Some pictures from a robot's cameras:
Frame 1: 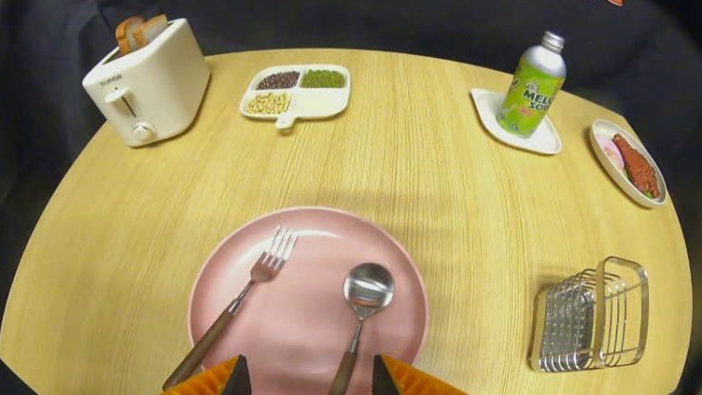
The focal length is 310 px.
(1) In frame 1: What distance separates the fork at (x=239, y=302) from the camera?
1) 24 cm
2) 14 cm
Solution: 1) 24 cm
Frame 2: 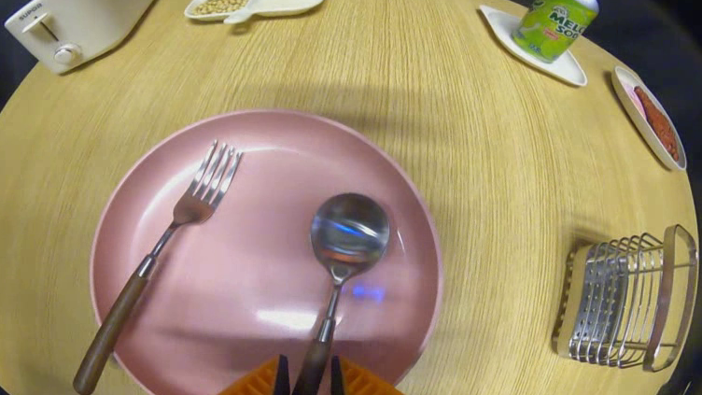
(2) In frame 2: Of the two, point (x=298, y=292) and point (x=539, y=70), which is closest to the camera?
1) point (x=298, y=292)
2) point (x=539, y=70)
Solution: 1) point (x=298, y=292)
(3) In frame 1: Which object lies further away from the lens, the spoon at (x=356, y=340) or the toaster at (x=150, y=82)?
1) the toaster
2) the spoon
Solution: 1) the toaster
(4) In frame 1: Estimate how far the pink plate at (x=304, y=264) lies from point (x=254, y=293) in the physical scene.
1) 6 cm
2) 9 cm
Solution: 1) 6 cm
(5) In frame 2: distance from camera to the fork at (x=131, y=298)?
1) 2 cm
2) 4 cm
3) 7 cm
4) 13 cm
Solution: 4) 13 cm
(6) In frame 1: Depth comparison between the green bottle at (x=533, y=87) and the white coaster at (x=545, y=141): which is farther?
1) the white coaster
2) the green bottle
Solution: 1) the white coaster
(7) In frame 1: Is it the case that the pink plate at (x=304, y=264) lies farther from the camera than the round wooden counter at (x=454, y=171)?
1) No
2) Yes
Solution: 1) No
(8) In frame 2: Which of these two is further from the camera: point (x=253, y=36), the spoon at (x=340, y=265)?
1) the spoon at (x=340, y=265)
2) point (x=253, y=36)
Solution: 2) point (x=253, y=36)
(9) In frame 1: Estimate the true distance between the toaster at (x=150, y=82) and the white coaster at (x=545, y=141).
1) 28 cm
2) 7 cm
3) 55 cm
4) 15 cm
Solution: 3) 55 cm
